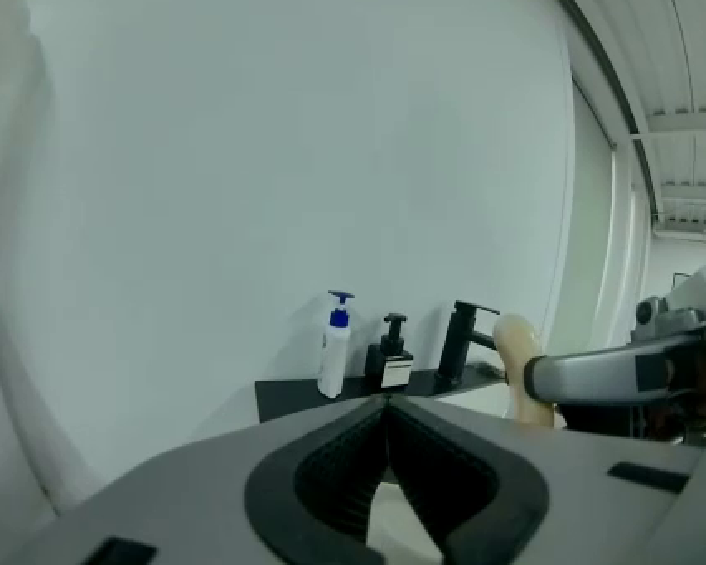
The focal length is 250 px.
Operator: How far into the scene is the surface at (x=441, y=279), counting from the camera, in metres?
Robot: 0.53
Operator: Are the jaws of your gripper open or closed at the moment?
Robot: The tips of my gripper look closed together.
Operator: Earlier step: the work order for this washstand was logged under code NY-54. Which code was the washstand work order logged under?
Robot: Code NY-54
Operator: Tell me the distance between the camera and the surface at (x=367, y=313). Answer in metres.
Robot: 0.47
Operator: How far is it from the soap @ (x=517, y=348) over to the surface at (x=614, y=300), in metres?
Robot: 2.62
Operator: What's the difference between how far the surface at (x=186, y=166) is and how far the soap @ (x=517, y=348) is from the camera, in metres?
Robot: 0.19
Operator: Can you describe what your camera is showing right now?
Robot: I see a black ledge against a plain pale wall, holding two pump bottles and a black faucet. My gripper is in the foreground, and part of another robotic arm with a cream-coloured tip reaches in from the right. Further right there is a doorway-like opening and a white ribbed ceiling.
